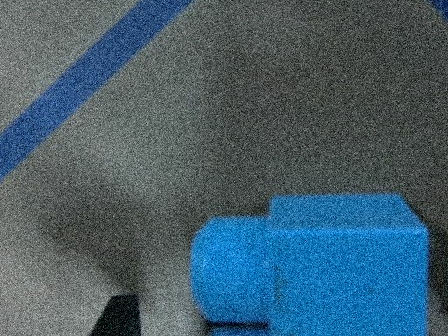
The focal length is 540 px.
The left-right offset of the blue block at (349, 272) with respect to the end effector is 0.7 centimeters right.
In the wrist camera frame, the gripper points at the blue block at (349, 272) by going up.
